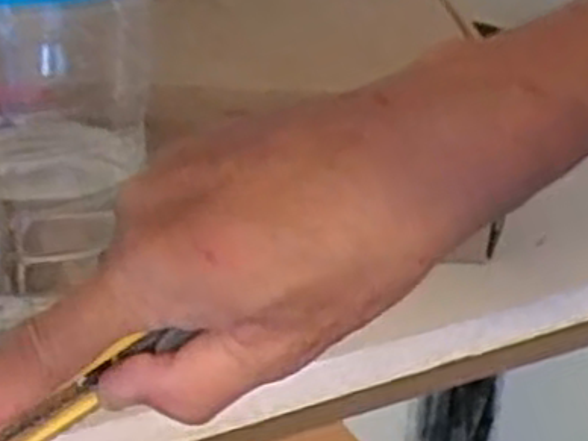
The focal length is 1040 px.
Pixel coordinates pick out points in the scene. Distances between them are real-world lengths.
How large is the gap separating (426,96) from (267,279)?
0.207 ft

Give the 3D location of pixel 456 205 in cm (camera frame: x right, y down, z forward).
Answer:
(4.2, -0.4, 26.8)

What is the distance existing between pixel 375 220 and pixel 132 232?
0.062 meters

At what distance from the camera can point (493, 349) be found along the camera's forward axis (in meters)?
0.414

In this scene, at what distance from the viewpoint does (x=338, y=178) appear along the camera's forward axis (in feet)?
0.867

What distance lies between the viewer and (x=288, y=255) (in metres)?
0.262

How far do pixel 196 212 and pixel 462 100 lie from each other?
0.074m

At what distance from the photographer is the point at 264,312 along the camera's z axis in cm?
26.8

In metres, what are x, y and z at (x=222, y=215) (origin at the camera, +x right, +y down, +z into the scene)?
(-0.018, -0.001, 0.264)

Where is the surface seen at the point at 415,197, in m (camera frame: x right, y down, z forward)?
(0.031, -0.006, 0.265)

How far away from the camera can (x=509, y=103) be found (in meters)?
0.271

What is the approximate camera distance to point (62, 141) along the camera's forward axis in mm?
373

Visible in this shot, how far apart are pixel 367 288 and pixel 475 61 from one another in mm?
68

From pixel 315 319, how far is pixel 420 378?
0.140 m

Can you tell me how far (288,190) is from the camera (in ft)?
0.868

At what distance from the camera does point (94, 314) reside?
10.65 inches

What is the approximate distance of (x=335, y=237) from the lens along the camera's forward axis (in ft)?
0.863

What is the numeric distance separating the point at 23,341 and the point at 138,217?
0.152ft
